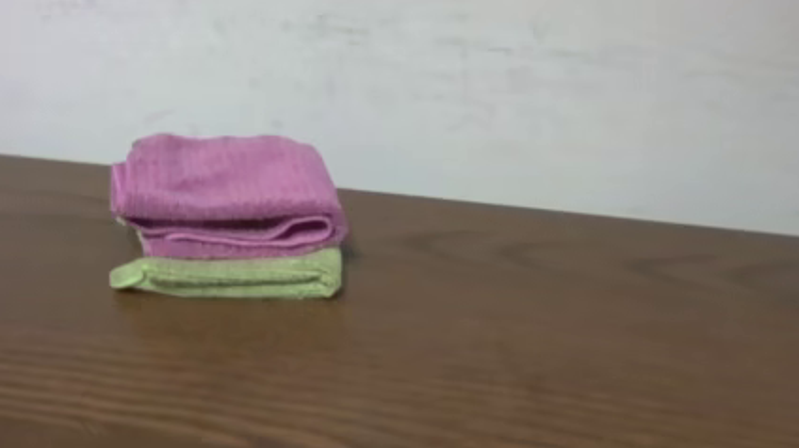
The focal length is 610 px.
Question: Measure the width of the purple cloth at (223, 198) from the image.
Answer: about 151 mm

